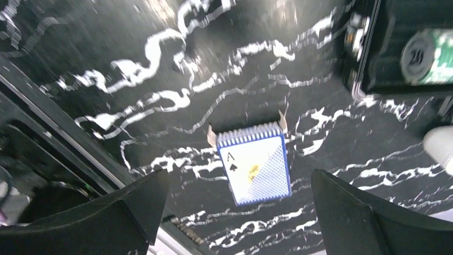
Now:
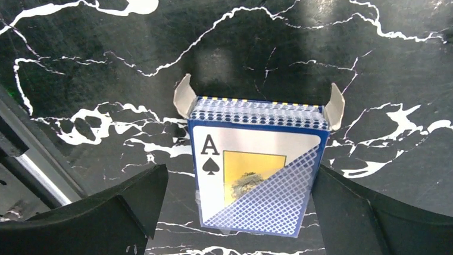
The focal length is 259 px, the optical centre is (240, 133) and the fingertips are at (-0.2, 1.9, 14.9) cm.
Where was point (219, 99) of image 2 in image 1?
[227, 132]
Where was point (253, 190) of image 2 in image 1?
[258, 173]
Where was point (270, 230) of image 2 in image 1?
[275, 196]
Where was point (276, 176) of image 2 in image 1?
[267, 163]
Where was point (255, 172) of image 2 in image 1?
[256, 164]
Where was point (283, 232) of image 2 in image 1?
[282, 194]
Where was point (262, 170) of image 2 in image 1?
[259, 163]
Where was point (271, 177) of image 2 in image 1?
[264, 165]
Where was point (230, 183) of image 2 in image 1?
[245, 173]
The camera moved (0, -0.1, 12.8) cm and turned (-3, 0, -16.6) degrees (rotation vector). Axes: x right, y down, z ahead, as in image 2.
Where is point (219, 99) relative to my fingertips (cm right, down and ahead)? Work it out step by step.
Match in image 1: (227, 132)
Lens distortion: small, but the point shifts too little to triangulate reliably
Depth ~ 12.9 cm
Right of the camera = (x - centre x) * depth / focal length = (219 - 240) * 12.9 / 259 = -1.0 cm
Down from the camera = (y - centre y) * depth / focal length = (99 - 133) * 12.9 / 259 = -1.7 cm
From the fingertips = (right, down, depth) - fingertips = (-1.0, -1.7, 12.9) - (-0.2, 1.9, 14.9) = (-0.8, -3.6, -2.0) cm
Between the fingers? no
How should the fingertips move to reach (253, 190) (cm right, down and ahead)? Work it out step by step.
Match in image 1: (258, 173)
Lens distortion: small
Corrected for the turn = (258, 173) rotated by (3, 0, 16.6) degrees = (248, 163)
Disparity in y = 163 - 190 = -27 px
Pixels from centre = 163 - 133 = 30 px
Depth = (focal length * move down - pixels from centre * move ahead) / disparity = (259 * (-0.1) - 30 * 12.8) / (-27) = (-25.9 - 384) / (-27) = -409.9 / (-27) = 15.2 cm
Right of the camera = (x - centre x) * depth / focal length = (253 - 240) * 15.2 / 259 = 0.8 cm
Down from the camera = (y - centre y) * depth / focal length = (190 - 133) * 15.2 / 259 = 3.3 cm
From the fingertips = (right, down, depth) - fingertips = (0.8, 3.3, 15.2) - (-0.2, 1.9, 14.9) = (1.0, 1.4, 0.3) cm
Between the fingers? maybe
